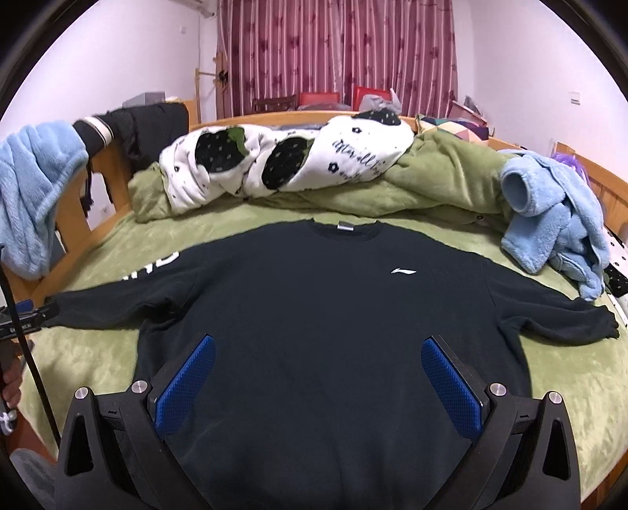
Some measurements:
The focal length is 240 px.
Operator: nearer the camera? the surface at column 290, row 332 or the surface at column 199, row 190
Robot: surface at column 290, row 332
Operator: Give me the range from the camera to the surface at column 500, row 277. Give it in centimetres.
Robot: 40.2
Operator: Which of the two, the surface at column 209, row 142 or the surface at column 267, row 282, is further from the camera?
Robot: surface at column 209, row 142
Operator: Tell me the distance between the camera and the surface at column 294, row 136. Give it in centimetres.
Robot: 61.3
